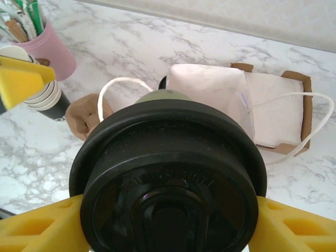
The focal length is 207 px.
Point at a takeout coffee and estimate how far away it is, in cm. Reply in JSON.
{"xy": [168, 178], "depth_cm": 7.4}
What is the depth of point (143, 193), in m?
0.08
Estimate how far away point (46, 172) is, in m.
0.52
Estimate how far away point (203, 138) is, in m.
0.08
